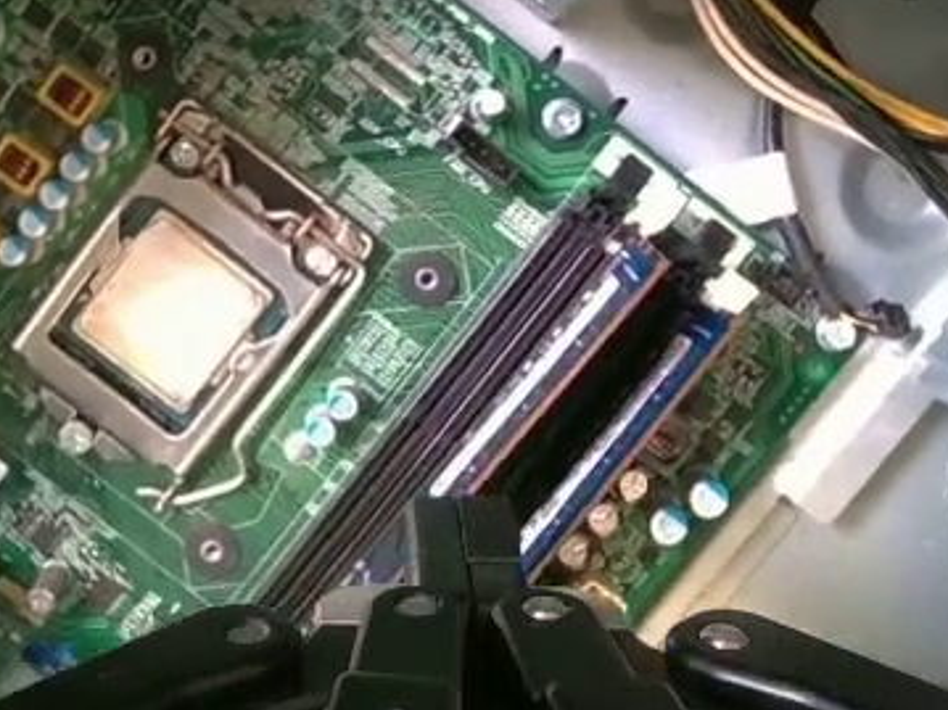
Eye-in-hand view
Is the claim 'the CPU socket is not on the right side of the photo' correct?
Yes.
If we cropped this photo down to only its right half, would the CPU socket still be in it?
No.
